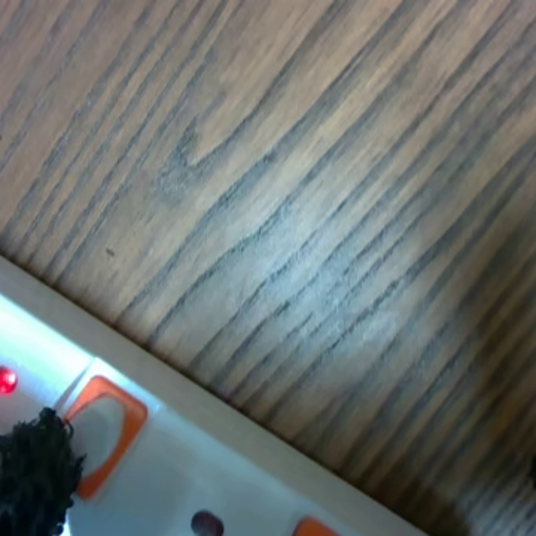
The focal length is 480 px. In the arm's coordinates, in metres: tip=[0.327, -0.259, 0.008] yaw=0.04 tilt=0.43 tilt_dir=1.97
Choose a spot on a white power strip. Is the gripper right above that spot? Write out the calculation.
White power strip: pixel (191, 471)
Where the gripper would land: (330, 409)
Gap right in the picture ≈ -0.025 m
Gap up in the picture ≈ -0.007 m
Picture right, in the arm's axes = (cos(yaw), sin(yaw)) = (cos(0.04), sin(0.04)) = (0.999, 0.040)
Picture up, in the arm's axes = (-sin(yaw), cos(yaw)) = (-0.040, 0.999)
Move = gap right × picture right + gap up × picture up = -0.025 × (0.999, 0.040) + (-0.007) × (-0.040, 0.999) = (-0.025, -0.008) m
Target = tip + move = (0.327, -0.259) + (-0.025, -0.008) = (0.302, -0.267) m
Distance to move = √((-0.025)² + (-0.008)²) = 0.026 m
Lined up (within 0.02 m)? 0.026 ≥ 0.02, so no
